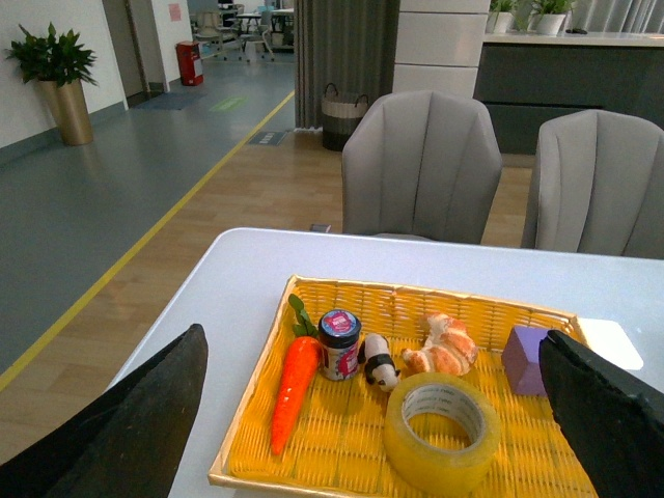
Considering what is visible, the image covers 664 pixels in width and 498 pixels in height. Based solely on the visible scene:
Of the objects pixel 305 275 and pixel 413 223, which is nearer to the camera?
pixel 305 275

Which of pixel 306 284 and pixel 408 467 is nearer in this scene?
pixel 408 467

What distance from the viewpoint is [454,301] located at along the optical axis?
0.563 metres

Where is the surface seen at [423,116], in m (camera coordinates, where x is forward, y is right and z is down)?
(1.045, 0.233, -0.350)

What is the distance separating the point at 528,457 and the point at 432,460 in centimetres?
13.1

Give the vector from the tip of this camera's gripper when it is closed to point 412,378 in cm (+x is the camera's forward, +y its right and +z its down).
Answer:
(35.3, 8.0, 11.4)

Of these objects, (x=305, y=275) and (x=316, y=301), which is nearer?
(x=316, y=301)

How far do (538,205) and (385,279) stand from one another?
50.0 cm

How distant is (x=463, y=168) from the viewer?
1046 mm

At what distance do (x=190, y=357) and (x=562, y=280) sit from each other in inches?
30.71

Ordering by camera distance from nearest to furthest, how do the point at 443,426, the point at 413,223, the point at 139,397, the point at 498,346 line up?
the point at 139,397 → the point at 443,426 → the point at 498,346 → the point at 413,223

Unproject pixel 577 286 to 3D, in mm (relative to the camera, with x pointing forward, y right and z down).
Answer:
(716, 428, 55)

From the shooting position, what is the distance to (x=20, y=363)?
59.46 inches

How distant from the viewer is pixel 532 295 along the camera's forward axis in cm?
69.2

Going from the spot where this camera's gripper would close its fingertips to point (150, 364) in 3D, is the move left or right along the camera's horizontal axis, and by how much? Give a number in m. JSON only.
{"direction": "left", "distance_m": 0.045}

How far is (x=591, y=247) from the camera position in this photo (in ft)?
3.425

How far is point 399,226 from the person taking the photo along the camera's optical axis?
1185mm

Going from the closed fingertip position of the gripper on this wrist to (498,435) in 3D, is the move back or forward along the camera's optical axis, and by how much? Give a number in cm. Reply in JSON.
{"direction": "forward", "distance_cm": 29.9}

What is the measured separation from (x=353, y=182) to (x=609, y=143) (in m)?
0.615

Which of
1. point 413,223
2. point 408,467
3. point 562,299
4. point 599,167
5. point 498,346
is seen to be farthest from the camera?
point 413,223

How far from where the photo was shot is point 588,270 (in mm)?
765

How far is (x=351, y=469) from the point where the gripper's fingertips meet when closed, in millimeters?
373

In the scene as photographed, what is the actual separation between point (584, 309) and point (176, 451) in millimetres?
721

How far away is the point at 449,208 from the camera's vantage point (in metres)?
1.101

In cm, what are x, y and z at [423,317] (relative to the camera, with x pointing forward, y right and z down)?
(56.4, 12.6, 8.6)

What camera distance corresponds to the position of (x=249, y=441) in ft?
1.334

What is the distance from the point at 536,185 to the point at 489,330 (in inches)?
22.39
